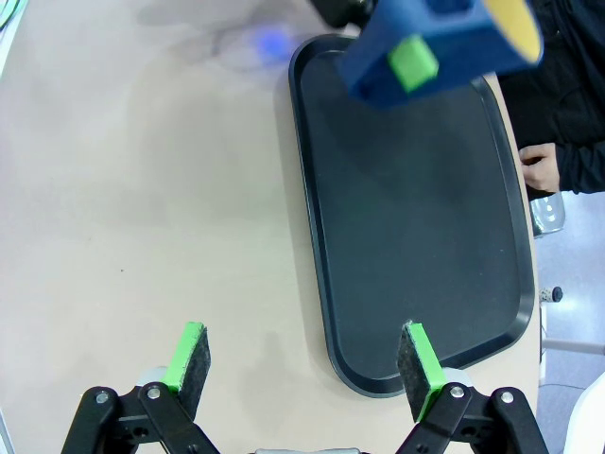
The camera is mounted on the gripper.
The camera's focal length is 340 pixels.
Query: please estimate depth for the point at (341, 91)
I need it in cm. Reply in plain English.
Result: The point at (341, 91) has a depth from the camera of 30.8 cm.
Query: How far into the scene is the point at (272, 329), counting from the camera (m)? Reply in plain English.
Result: The point at (272, 329) sits 0.266 m from the camera.
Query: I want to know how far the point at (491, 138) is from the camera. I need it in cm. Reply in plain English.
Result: The camera sees the point at (491, 138) at a depth of 35.9 cm.
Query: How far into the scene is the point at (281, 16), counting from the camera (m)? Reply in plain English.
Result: The point at (281, 16) has a depth from the camera of 0.304 m.
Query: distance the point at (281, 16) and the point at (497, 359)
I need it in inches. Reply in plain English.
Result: The actual distance between the point at (281, 16) and the point at (497, 359) is close to 17.5 in.
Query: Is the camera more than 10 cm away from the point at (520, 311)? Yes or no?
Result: Yes
